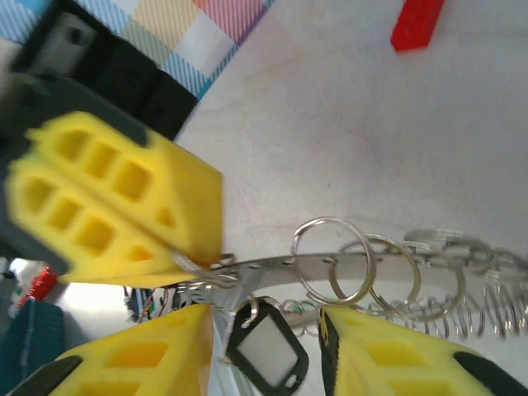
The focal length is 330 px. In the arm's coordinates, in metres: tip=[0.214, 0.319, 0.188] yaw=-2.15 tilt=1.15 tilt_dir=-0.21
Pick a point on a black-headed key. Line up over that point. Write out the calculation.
Black-headed key: at (266, 348)
Spot straight below the gripper: (284, 326)
Offset right in the picture ≈ -0.008 m
Offset up in the picture ≈ -0.006 m
Picture right, in the arm's axes = (cos(yaw), sin(yaw)) = (cos(-2.15), sin(-2.15)) = (-0.547, -0.837)
Picture up, in the arm's axes = (-sin(yaw), cos(yaw)) = (0.837, -0.547)
Move = offset right · picture right + offset up · picture up = -0.008 · (-0.547, -0.837) + (-0.006) · (0.837, -0.547) = (-0.001, 0.010) m
New position = tip + move = (0.214, 0.319) + (-0.001, 0.010) = (0.213, 0.329) m
Length of the move = √((-0.001)² + 0.010²) = 0.010 m
Lined up already (within 0.02 m)? 0.010 < 0.02, so yes
